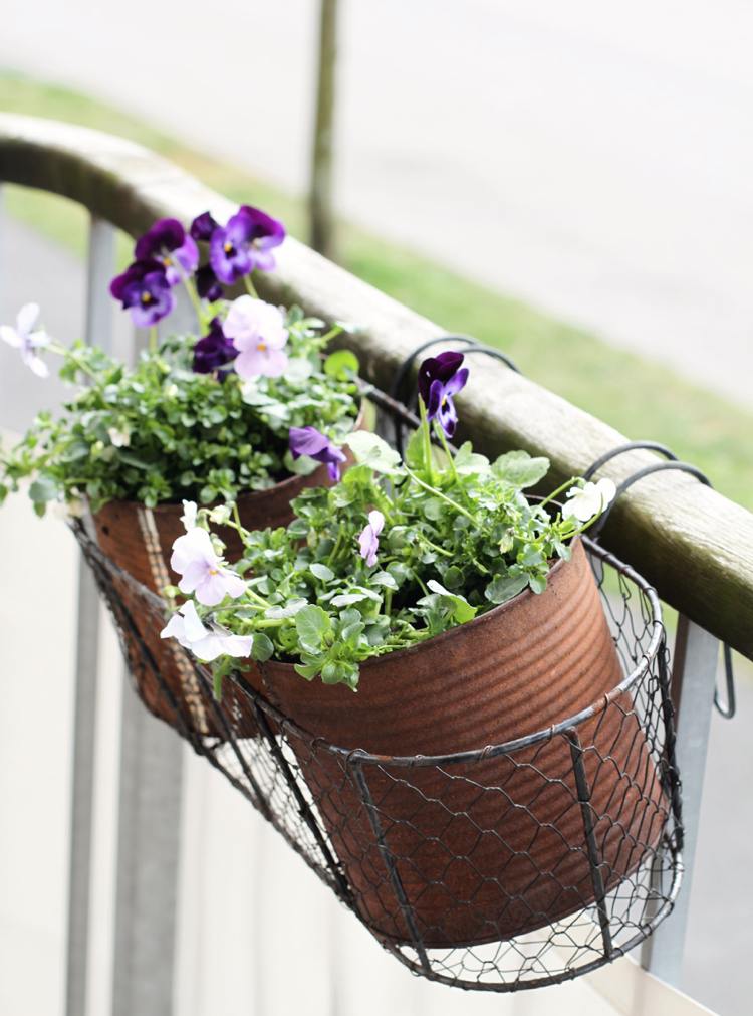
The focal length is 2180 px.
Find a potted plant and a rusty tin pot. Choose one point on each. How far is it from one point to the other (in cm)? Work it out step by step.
Potted plant: pixel (439, 677), depth ≈ 75.8 cm
Rusty tin pot: pixel (490, 803), depth ≈ 76.5 cm
Gap in the image plane ≈ 4.8 cm
Depth gap = 76.5 − 75.8 = 0.7 cm
Total distance = √(gap in the image plane² + depth gap²) = √(4.8² + 0.7²) = 4.9 cm
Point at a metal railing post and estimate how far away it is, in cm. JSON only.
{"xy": [692, 779], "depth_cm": 86.0}
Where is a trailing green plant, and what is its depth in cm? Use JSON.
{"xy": [379, 552], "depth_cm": 80.1}
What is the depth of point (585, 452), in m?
0.854
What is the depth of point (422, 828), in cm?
77.6
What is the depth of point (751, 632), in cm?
77.3
